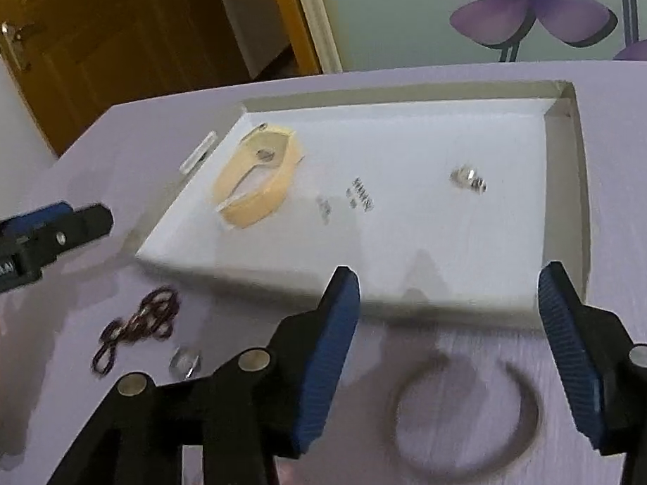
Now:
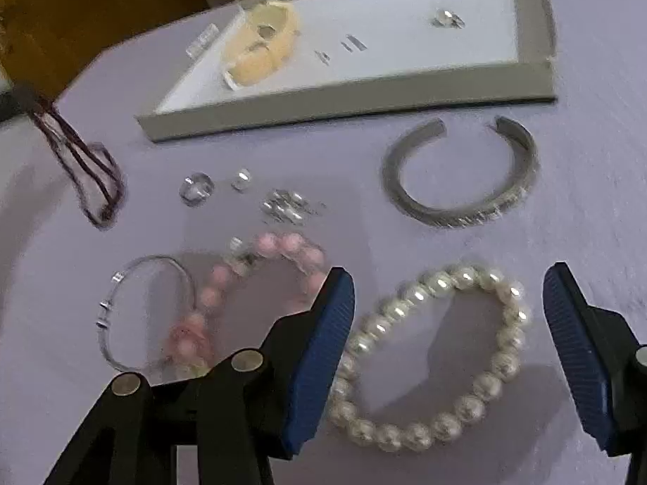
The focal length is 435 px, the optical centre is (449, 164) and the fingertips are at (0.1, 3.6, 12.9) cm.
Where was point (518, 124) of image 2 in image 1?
[533, 375]
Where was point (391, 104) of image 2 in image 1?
[393, 313]
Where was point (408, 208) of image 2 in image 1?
[403, 462]
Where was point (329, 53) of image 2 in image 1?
[331, 204]
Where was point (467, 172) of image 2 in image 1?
[471, 424]
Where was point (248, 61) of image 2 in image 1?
[241, 203]
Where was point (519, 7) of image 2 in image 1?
[552, 167]
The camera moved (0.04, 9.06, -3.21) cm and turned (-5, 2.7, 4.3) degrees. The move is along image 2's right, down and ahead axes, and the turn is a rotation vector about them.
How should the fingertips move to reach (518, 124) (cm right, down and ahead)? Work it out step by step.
Match in image 1: (533, 375)
Lens distortion: too large to triangulate
Depth by eye ≈ 20.4 cm
Right of the camera = (x - centre x) × depth / focal length = (518 - 449) × 20.4 / 435 = 3.2 cm
Down from the camera = (y - centre y) × depth / focal length = (124 - 164) × 20.4 / 435 = -1.9 cm
Offset = (right, down, depth) - fingertips = (3.2, -1.9, 20.4) - (0.1, 3.6, 12.9) = (3.1, -5.5, 7.5) cm
Would closing now pinch that exact spot? no
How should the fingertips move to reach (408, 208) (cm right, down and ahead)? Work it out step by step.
Match in image 1: (403, 462)
Lens distortion: too large to triangulate
Depth by eye ≈ 18.9 cm
Right of the camera = (x - centre x) × depth / focal length = (408 - 449) × 18.9 / 435 = -1.8 cm
Down from the camera = (y - centre y) × depth / focal length = (208 - 164) × 18.9 / 435 = 1.9 cm
Offset = (right, down, depth) - fingertips = (-1.8, 1.9, 18.9) - (0.1, 3.6, 12.9) = (-1.9, -1.7, 6.0) cm
Would closing now pinch that exact spot? no
